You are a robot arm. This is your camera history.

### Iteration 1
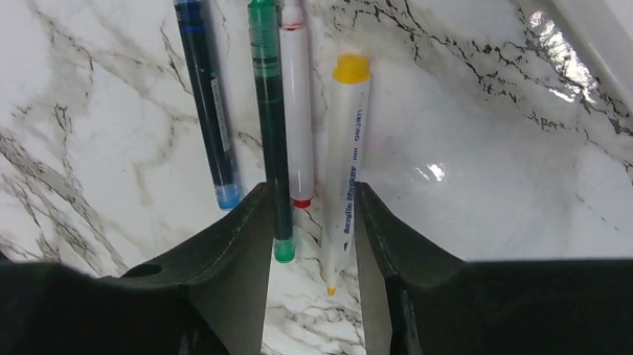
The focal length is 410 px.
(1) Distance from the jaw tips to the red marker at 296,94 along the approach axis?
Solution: Only counting the approach direction, the red marker at 296,94 is forward of the fingertip plane by 2.5 cm.

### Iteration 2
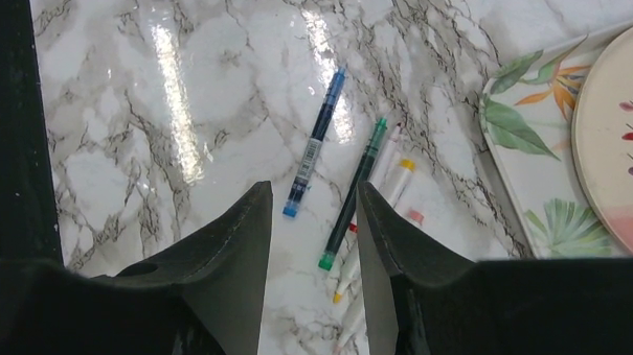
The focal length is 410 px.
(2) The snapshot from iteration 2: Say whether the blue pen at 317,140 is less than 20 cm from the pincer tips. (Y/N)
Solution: Y.
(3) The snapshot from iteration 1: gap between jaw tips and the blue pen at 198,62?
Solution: The blue pen at 198,62 sits 6.1 cm from the gripper's fingertips.
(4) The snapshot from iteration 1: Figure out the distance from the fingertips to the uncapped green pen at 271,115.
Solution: The separation between the fingertips and the uncapped green pen at 271,115 measures 3.2 cm.
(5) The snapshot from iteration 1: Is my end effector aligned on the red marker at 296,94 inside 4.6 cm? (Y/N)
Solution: Y.
